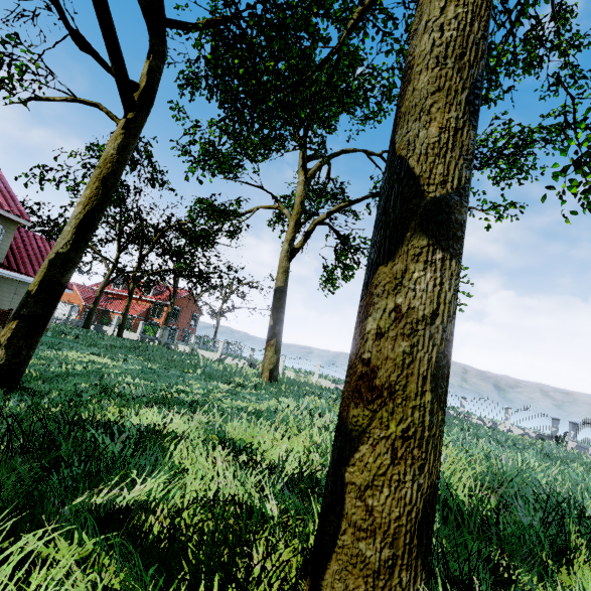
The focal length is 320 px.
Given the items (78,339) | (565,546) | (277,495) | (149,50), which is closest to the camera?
(277,495)

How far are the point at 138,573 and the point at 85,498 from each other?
1.28 meters

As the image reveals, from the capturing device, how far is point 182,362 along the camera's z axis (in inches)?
840

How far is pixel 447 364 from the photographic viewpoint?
2740 millimetres

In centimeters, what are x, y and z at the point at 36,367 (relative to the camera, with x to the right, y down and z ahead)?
(-811, 228, 1005)

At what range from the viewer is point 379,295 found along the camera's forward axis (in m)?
2.86

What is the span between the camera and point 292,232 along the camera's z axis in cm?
2324

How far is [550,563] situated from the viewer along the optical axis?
4.82m

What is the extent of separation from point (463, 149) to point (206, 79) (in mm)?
15694

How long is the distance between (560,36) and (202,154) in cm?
1968

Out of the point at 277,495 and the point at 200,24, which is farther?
the point at 200,24

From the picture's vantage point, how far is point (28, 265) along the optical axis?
20.5m

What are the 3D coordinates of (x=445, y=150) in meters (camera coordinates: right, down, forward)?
(1.33, -1.28, 2.87)

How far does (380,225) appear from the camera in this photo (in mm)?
3148

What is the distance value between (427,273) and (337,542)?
235cm

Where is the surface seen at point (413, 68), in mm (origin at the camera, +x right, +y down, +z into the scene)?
(1159, -2223, 3177)

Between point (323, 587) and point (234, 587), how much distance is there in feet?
2.40

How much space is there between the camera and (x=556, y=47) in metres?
16.8

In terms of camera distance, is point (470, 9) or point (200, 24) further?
point (200, 24)

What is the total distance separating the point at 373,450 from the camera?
2.62 m

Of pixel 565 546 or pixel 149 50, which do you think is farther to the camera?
pixel 149 50

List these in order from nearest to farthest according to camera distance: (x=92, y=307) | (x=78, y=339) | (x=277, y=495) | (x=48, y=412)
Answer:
(x=277, y=495) → (x=48, y=412) → (x=78, y=339) → (x=92, y=307)

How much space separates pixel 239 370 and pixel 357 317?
63.4 feet
